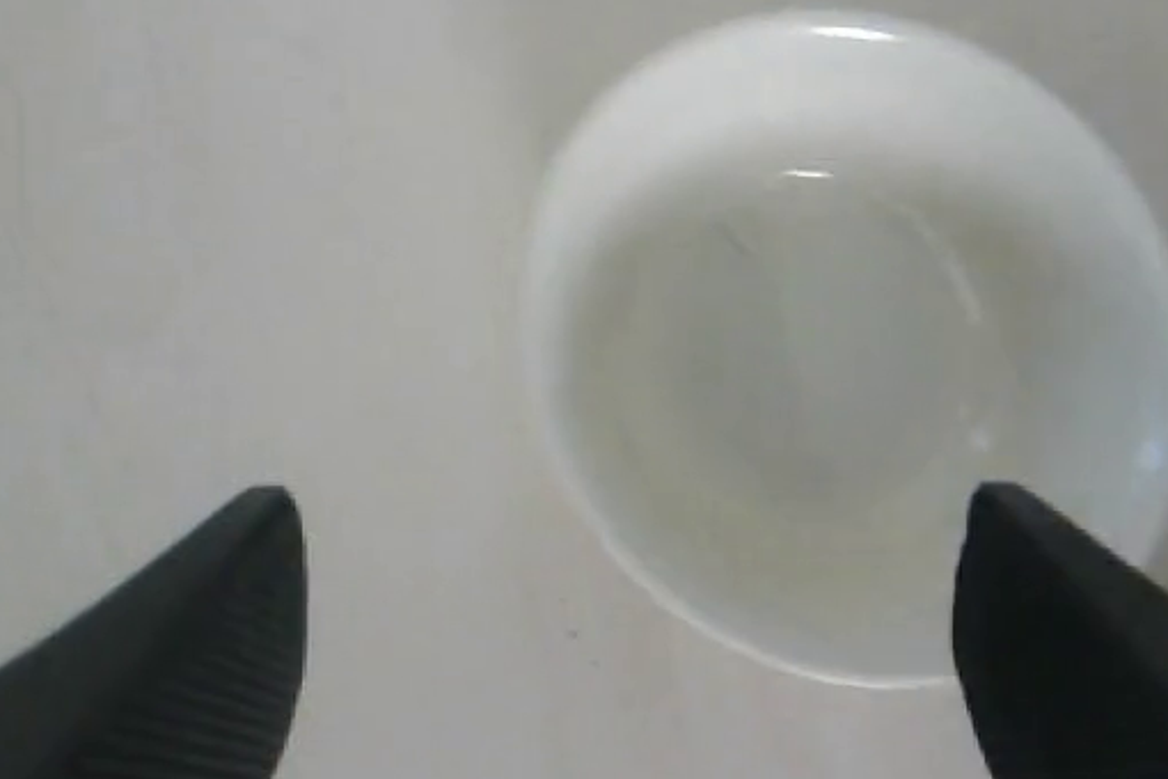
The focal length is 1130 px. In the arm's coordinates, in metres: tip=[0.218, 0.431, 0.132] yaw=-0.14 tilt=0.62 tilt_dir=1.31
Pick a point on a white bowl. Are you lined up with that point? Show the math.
White bowl: pixel (857, 344)
Where the gripper would land, going straight down: (579, 562)
Offset right in the picture ≈ 0.064 m
Offset up in the picture ≈ 0.050 m
Picture right, in the arm's axes = (cos(yaw), sin(yaw)) = (cos(-0.14), sin(-0.14)) = (0.990, -0.140)
Picture up, in the arm's axes = (-sin(yaw), cos(yaw)) = (0.140, 0.990)
Move = offset right × picture right + offset up × picture up = 0.064 × (0.990, -0.140) + 0.050 × (0.140, 0.990) = (0.070, 0.041) m
New position = tip + move = (0.218, 0.431) + (0.070, 0.041) = (0.288, 0.472) m
Distance to move = √(0.070² + 0.041²) = 0.081 m
Lined up (within 0.02 m)? 0.081 ≥ 0.02, so no
